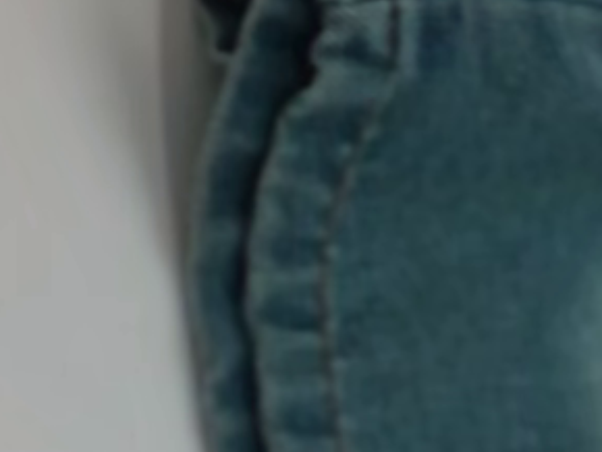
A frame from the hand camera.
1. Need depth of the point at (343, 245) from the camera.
Roughly 8.0 inches
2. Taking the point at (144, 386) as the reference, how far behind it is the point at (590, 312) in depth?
Roughly 2.4 inches
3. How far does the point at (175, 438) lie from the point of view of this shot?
Roughly 7.3 inches
